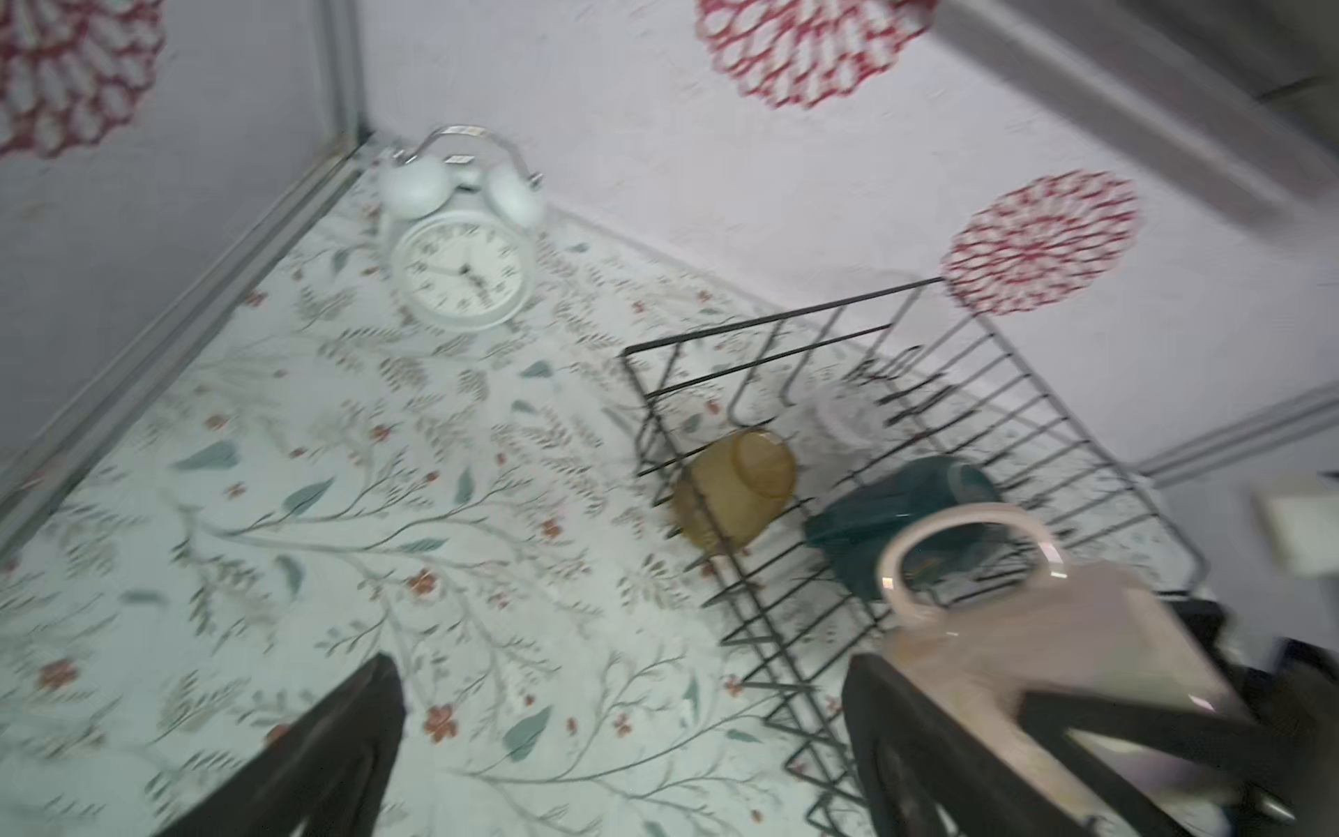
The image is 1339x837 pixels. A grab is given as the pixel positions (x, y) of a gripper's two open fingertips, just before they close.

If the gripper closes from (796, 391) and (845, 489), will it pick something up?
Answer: Yes

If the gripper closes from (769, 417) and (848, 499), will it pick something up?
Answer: No

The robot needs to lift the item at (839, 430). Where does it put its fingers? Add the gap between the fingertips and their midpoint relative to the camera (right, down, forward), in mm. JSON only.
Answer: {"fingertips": [[796, 392], [865, 477]], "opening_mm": 84, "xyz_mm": [158, 15, 385]}

